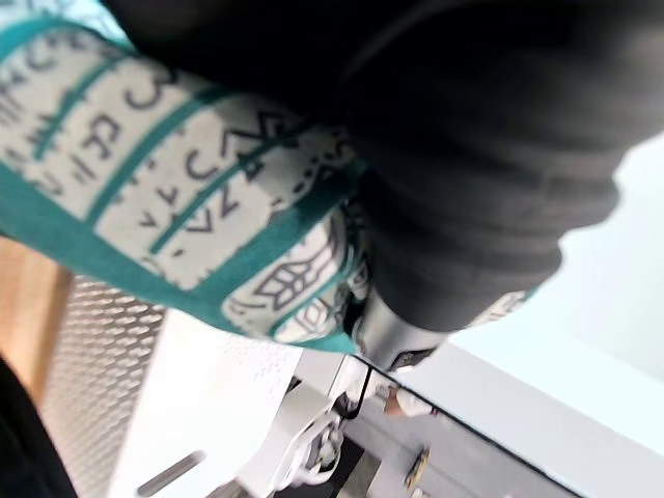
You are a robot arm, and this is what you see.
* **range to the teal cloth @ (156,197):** 68 mm
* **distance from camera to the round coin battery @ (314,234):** Not in the image
